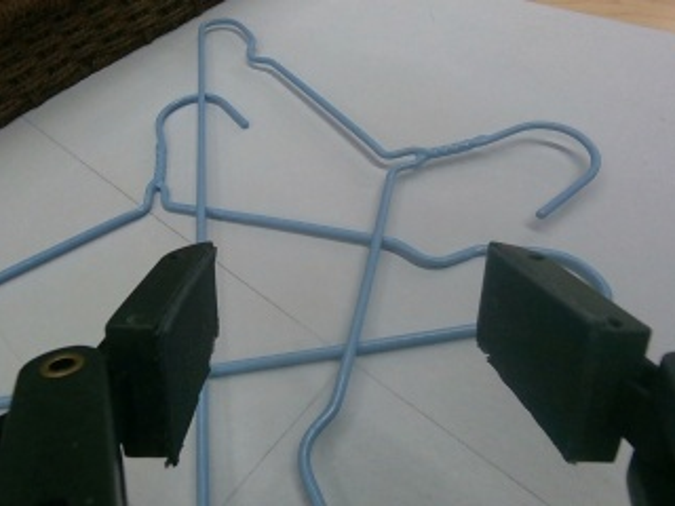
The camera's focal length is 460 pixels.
From the viewpoint of this photo, the spot at pixel (317, 53) is 32.3 centimetres away.
The vector from the spot at pixel (543, 232) to the spot at pixel (463, 401) has a length of 9.1 centimetres.
The segment joining the spot at pixel (317, 53) and the spot at pixel (420, 334) has a length of 22.5 centimetres.
Measured from the camera, the spot at pixel (481, 199) is 23.2 centimetres away.
The vector from the spot at pixel (481, 199) to the spot at pixel (541, 39) has a length of 15.3 centimetres.
The distance between the lens and the spot at pixel (463, 401) is 17.4 centimetres.
The range from the camera to the spot at pixel (420, 334) is 18.9 centimetres.
